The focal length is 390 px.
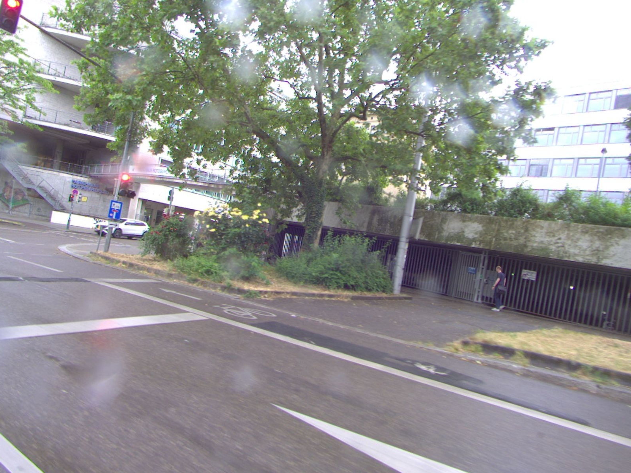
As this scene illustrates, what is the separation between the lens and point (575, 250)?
15.5 m

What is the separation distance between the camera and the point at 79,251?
51.8ft

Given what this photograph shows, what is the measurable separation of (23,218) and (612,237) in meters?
43.4

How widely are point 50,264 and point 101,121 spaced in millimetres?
7166

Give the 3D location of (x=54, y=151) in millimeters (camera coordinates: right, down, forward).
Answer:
(-31518, -9899, 48412)

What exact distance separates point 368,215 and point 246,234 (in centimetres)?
1212

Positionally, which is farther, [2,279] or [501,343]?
[2,279]

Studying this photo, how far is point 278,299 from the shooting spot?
403 inches

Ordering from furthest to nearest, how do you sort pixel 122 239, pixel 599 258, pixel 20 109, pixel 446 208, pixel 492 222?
1. pixel 20 109
2. pixel 122 239
3. pixel 446 208
4. pixel 492 222
5. pixel 599 258

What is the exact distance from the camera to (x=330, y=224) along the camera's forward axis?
24.1 m

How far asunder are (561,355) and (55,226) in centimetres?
3667

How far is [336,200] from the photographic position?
988 inches

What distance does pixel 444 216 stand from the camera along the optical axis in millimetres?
19519

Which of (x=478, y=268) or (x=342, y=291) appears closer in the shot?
(x=342, y=291)

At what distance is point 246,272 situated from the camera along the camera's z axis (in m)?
11.4

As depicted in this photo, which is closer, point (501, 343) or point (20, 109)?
point (501, 343)

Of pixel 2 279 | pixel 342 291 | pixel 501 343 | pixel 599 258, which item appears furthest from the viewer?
pixel 599 258

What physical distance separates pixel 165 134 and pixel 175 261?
868cm

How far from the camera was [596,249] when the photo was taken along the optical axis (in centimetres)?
1508

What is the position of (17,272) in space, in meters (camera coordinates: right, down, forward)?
(-6.80, 0.81, 9.10)

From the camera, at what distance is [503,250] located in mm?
17266

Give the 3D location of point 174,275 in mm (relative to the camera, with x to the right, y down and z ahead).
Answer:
(-4154, 1106, 11589)

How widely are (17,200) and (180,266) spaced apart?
122ft
